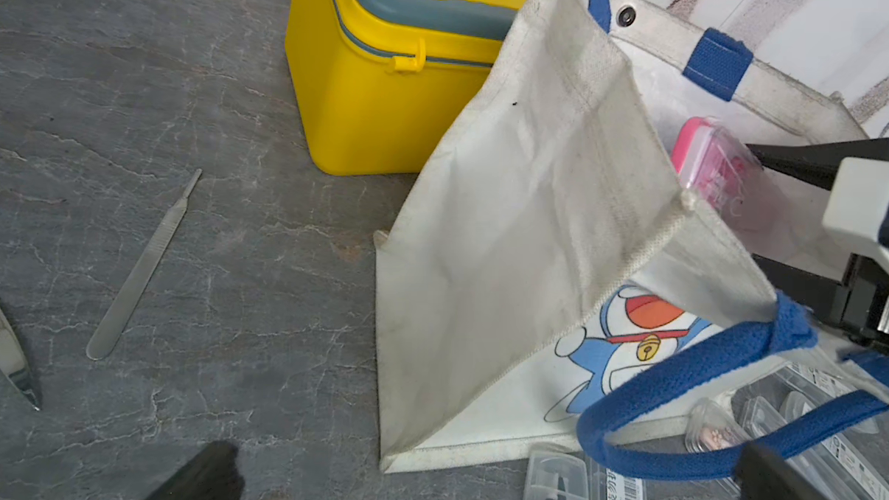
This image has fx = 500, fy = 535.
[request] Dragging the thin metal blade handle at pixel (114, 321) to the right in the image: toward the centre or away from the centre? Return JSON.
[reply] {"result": "toward the centre"}
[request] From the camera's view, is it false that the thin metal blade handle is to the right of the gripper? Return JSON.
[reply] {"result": "yes"}
